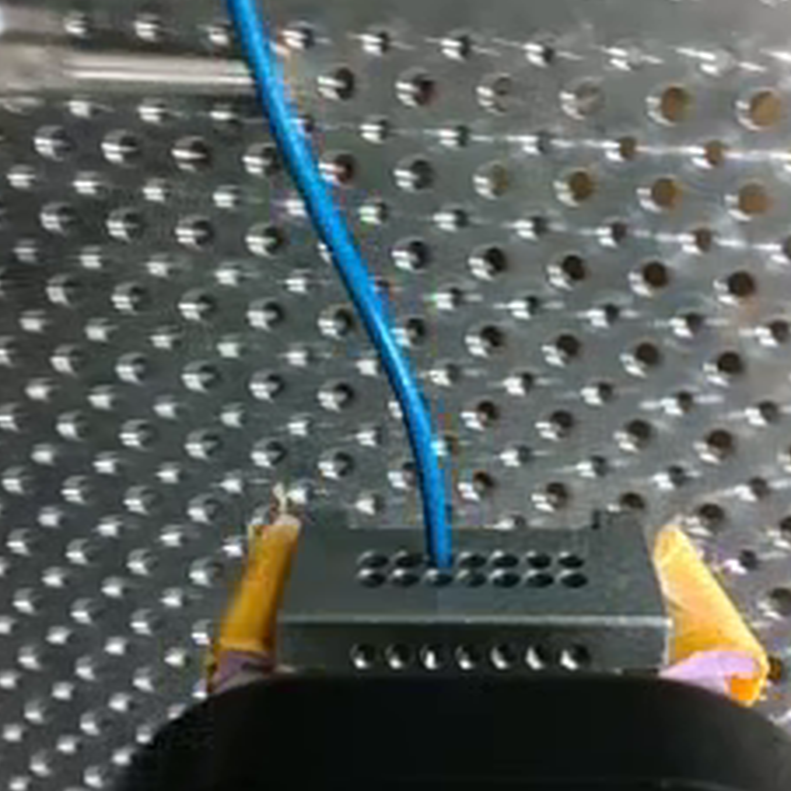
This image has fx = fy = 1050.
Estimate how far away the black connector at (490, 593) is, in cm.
10.9
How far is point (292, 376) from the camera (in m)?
0.285
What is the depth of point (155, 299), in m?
0.288
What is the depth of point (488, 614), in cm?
10.6
